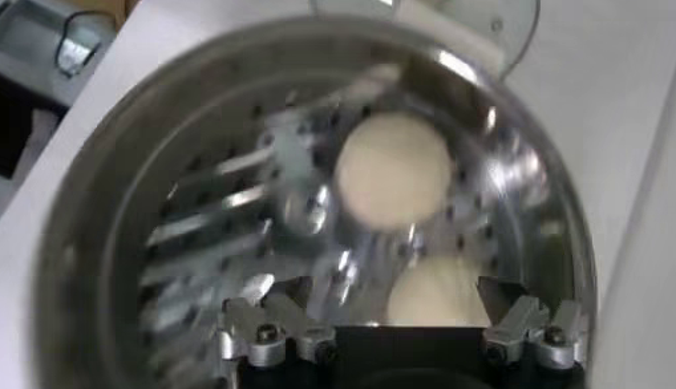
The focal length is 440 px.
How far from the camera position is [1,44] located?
3.211ft

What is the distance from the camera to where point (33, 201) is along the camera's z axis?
0.421 metres

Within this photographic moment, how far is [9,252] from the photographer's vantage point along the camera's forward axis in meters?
0.415

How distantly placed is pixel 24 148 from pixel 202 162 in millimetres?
778

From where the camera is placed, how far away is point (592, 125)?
494 mm

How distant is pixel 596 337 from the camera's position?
1.546 ft

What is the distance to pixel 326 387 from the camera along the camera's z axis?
134 millimetres

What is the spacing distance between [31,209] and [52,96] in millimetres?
588

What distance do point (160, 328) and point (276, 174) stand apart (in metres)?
0.121

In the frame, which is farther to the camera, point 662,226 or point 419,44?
point 662,226

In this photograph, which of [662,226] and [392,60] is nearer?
[392,60]

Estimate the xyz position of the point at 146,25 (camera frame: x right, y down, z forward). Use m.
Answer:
(-0.192, -0.170, 0.449)

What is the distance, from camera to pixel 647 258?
0.451 meters

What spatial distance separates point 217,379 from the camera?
0.947ft

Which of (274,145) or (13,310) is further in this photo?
(13,310)

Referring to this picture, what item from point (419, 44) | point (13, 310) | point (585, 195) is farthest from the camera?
point (585, 195)

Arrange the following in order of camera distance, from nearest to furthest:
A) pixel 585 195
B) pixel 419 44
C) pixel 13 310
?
pixel 419 44
pixel 13 310
pixel 585 195

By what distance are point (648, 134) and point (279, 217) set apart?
479 mm

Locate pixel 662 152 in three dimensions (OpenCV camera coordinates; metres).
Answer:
(0.395, -0.051, 0.493)

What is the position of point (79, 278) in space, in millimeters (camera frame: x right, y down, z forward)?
(-134, 43, 238)

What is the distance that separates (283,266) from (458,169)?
0.461 feet

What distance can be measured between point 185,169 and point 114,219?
52 millimetres

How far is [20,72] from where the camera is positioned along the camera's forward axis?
0.901 m
